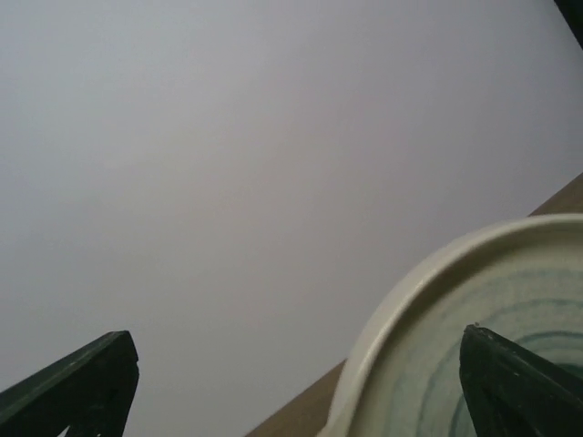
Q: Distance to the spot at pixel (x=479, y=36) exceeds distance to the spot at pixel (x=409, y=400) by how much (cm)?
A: 38.9 cm
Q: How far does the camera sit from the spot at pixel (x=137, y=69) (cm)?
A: 45.8 cm
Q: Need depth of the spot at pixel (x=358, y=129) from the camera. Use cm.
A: 49.5 cm
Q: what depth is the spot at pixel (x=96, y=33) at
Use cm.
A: 45.1 cm
